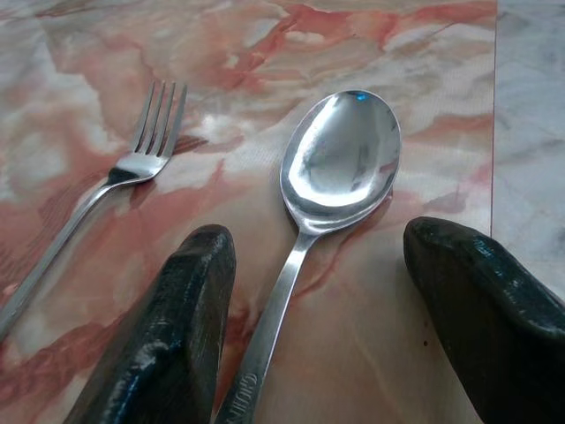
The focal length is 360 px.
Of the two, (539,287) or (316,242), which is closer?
(539,287)

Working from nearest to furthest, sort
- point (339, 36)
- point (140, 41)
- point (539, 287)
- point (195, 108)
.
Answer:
point (539, 287) < point (195, 108) < point (339, 36) < point (140, 41)

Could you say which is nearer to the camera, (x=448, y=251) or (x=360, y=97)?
(x=448, y=251)

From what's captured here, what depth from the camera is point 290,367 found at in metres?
0.094

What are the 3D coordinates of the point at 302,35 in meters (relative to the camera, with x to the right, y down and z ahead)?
(0.011, -0.100, 0.205)

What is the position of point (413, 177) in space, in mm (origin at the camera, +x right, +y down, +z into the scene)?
(47, -11, 128)

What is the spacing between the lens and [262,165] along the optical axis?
5.62 inches

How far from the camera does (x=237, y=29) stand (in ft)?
0.727

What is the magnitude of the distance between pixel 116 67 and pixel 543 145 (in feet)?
0.724

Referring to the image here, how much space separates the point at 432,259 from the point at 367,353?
3.0 cm

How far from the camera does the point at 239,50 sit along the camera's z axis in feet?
0.672

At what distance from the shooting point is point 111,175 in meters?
0.149

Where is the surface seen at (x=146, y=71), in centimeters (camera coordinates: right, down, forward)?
(-7.9, -8.0, 20.6)

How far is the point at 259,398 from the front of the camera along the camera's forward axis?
0.089 meters

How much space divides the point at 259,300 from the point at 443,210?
67mm

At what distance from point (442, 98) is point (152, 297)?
14.3cm

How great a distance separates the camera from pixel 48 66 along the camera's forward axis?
228 mm

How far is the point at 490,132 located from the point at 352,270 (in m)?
0.081

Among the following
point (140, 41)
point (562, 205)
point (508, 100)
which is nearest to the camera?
point (562, 205)

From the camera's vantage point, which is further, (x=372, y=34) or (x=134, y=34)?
(x=134, y=34)

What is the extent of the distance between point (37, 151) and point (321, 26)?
6.55 inches

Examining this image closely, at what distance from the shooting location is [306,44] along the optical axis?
0.198m

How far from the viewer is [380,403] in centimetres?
8.6
